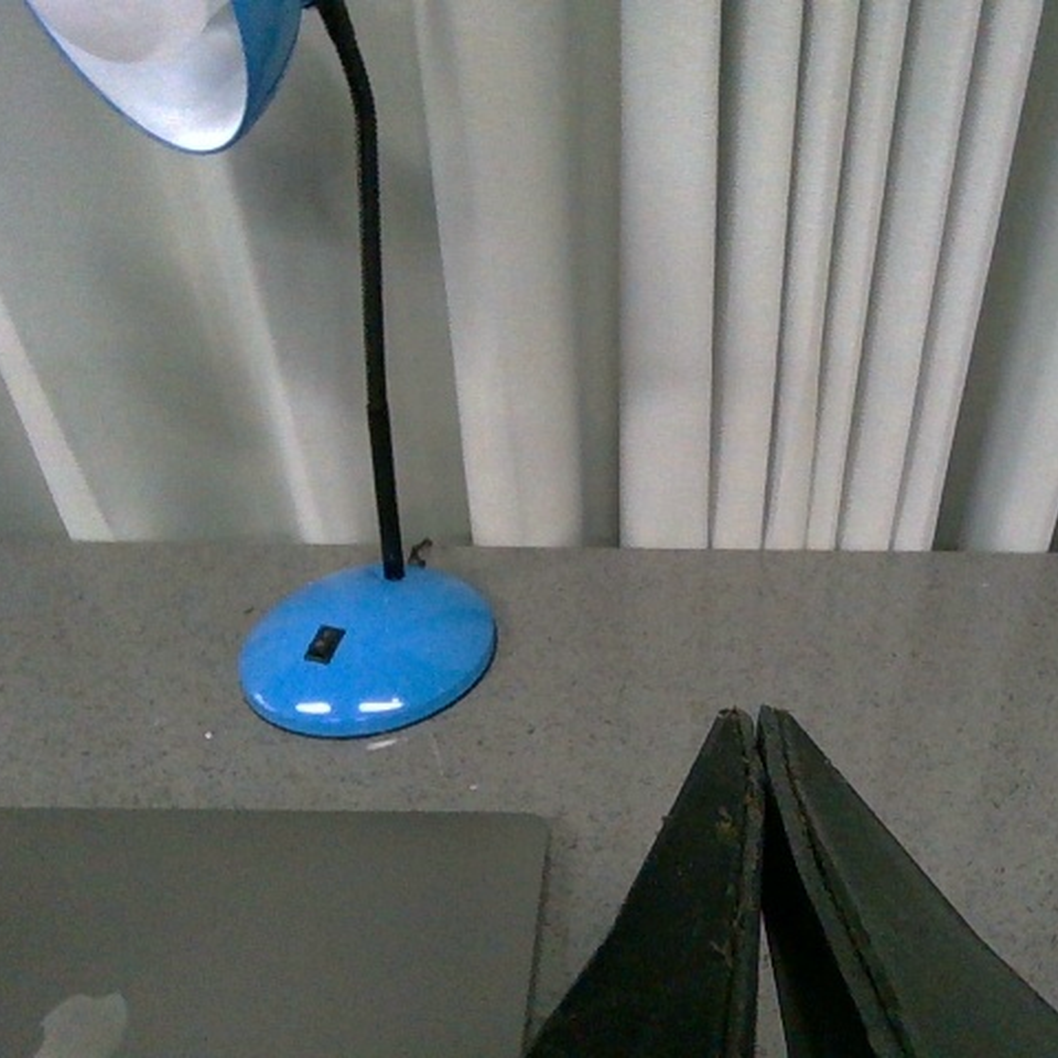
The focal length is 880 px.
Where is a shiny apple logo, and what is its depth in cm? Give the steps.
Location: (76, 1019)
Opposite edges: (42, 1024), (126, 1024)
Span in pixels = 126 - 42 = 84 px
True span ~ 3.0 cm
Distance = focal length * true span / span in pixels = 880 * 3.0 / 84 = 31.4 cm
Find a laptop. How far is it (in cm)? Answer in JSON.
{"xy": [135, 931], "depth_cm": 34.5}
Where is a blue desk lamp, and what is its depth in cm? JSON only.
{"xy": [371, 649], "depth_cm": 46.7}
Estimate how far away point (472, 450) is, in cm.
56.9
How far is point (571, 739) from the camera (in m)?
0.448
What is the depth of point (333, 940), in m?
0.343
